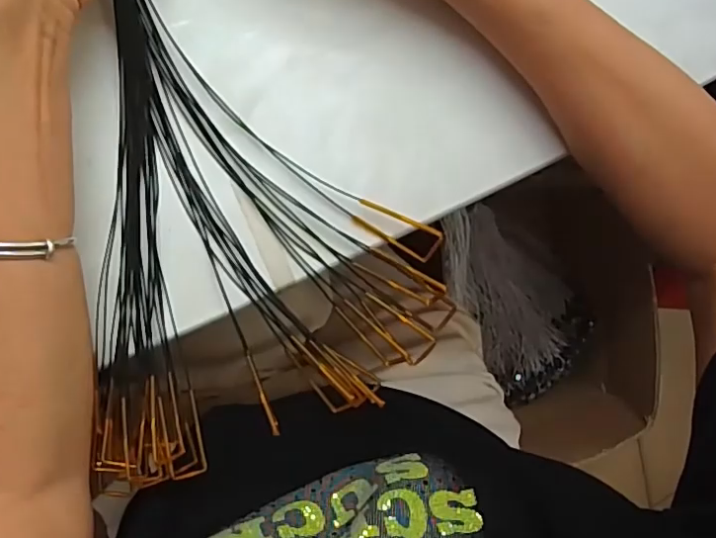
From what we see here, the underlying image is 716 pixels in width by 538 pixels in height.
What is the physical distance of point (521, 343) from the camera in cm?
104.3

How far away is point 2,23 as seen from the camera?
7.28 inches

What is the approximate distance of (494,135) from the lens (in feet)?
0.960

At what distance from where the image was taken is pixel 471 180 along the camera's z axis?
0.957 feet

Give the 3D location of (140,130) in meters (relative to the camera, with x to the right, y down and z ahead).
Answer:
(-0.098, -0.064, 0.260)

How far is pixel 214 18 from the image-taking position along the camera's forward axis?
0.266 m

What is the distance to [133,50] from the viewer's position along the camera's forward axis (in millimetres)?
253

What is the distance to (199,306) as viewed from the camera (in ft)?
0.907

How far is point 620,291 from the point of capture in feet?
3.414

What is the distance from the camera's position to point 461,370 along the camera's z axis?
1.697ft
